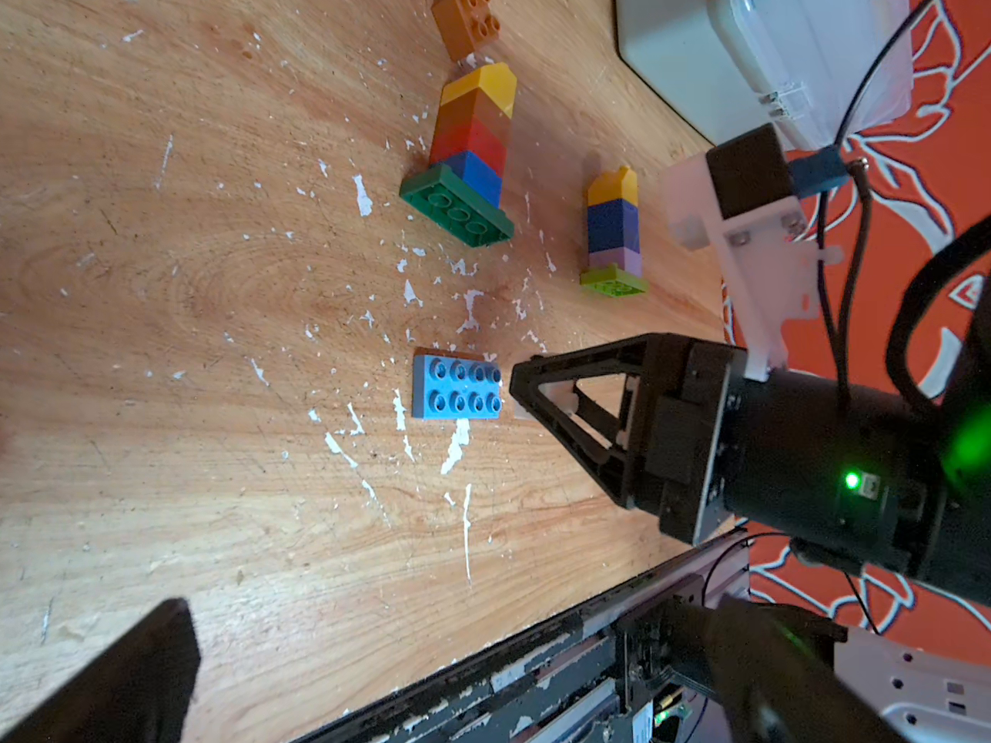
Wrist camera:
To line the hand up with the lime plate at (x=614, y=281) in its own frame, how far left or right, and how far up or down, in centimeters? 13.4 cm right / 6.8 cm down
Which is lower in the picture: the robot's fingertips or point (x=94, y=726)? point (x=94, y=726)
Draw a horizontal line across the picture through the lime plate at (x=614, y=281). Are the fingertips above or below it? below
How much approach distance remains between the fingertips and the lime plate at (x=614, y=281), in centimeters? roughly 32.7 cm
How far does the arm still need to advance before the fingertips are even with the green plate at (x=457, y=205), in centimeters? roughly 21.8 cm
